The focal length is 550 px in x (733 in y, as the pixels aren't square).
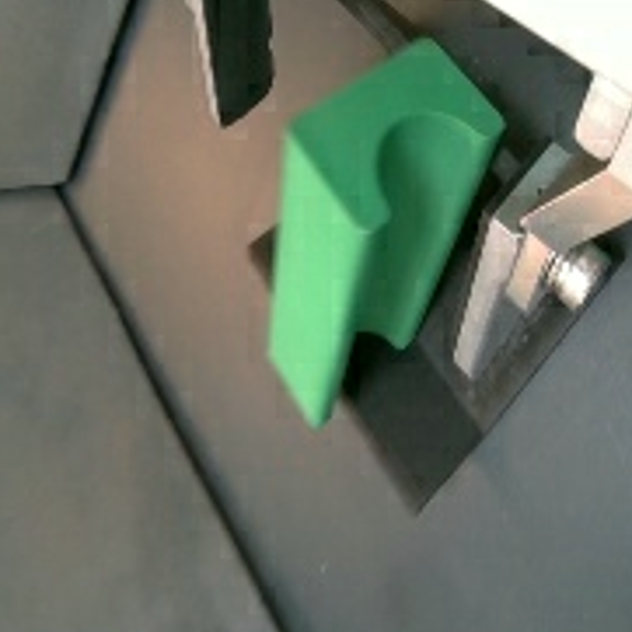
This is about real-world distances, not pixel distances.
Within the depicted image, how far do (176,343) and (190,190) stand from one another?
7.4cm

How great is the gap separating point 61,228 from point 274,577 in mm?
243

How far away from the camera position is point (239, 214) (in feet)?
1.022

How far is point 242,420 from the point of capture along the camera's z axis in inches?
12.62

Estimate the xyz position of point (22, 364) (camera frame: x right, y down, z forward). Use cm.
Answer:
(-19.4, 2.4, 36.0)

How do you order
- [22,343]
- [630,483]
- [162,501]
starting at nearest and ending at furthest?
[630,483] → [162,501] → [22,343]

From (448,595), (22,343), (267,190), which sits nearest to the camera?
(448,595)

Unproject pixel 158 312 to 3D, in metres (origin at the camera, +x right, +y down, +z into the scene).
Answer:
(-0.103, -0.002, 0.357)

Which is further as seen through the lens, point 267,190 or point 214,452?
point 214,452

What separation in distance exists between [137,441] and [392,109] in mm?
249

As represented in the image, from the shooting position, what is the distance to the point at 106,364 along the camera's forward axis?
0.359 metres

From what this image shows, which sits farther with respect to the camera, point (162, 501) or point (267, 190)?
point (162, 501)

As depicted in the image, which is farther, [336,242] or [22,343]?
[22,343]

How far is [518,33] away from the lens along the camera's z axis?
0.723ft

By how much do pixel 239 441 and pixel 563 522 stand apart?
0.179m

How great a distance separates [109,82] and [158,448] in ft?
0.620

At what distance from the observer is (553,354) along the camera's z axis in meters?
0.222

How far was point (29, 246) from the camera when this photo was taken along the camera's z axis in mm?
393

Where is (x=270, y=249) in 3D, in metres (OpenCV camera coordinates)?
(-0.022, -0.024, 0.260)

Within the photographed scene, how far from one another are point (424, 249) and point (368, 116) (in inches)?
2.15

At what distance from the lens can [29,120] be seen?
0.376 m

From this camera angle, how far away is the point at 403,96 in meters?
0.161

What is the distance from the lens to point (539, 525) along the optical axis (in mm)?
229
